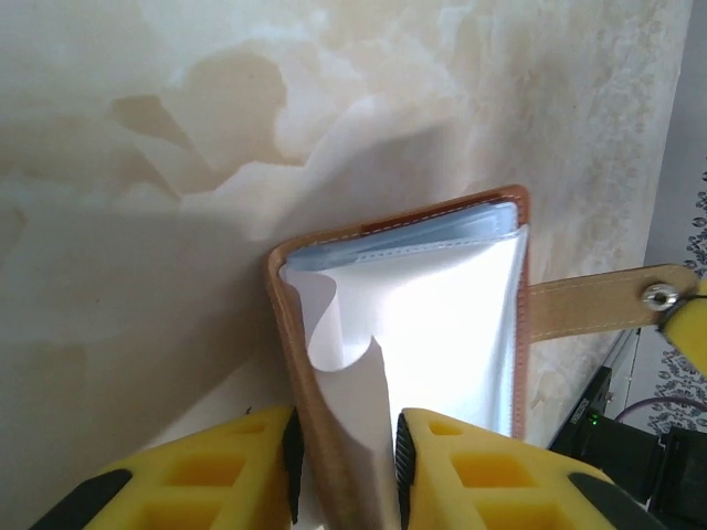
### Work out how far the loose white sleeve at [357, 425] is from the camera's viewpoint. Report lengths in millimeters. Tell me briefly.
Roughly 90 millimeters from the viewpoint.

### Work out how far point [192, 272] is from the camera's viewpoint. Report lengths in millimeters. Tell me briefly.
Roughly 94 millimeters from the viewpoint.

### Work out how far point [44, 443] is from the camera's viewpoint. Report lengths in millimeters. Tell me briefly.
Roughly 79 millimeters from the viewpoint.

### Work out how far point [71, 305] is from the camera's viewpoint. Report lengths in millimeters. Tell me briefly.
Roughly 78 millimeters from the viewpoint.

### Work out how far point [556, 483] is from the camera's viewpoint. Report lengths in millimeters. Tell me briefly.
Roughly 61 millimeters from the viewpoint.

